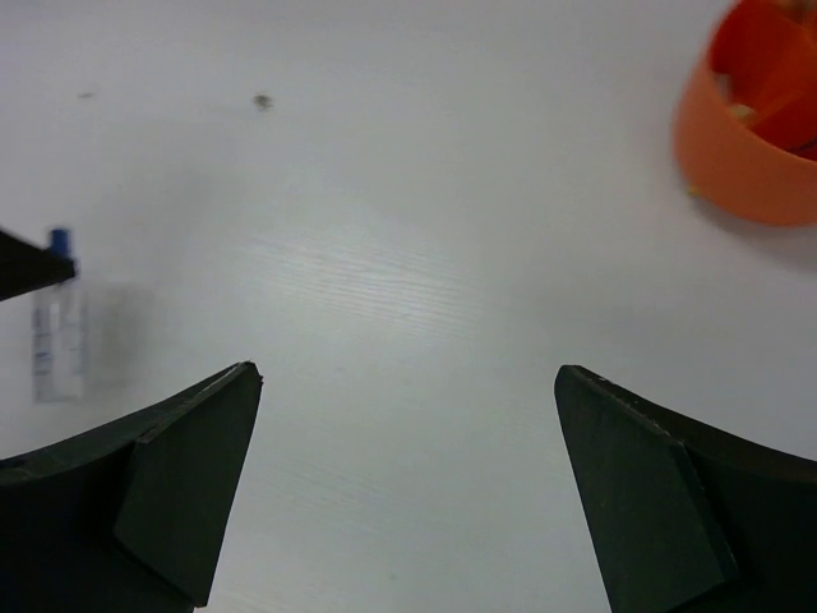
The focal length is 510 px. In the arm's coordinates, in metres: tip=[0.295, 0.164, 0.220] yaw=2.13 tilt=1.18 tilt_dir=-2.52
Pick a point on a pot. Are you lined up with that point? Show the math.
Pot: pixel (734, 160)
Going straight down, the gripper lands at: (458, 430)
Gap right in the picture ≈ 0.183 m
Gap up in the picture ≈ 0.155 m
Picture right, in the arm's axes = (cos(yaw), sin(yaw)) = (cos(2.13), sin(2.13)) = (-0.531, 0.848)
Picture up, in the arm's axes = (-sin(yaw), cos(yaw)) = (-0.848, -0.531)
Move = gap right × picture right + gap up × picture up = 0.183 × (-0.531, 0.848) + 0.155 × (-0.848, -0.531) = (-0.229, 0.073) m
Goal = tip + move = (0.295, 0.164) + (-0.229, 0.073) = (0.066, 0.237) m
Length of the move = √((-0.229)² + 0.073²) = 0.240 m
Lined up (within 0.02 m)? 0.240 ≥ 0.02, so no
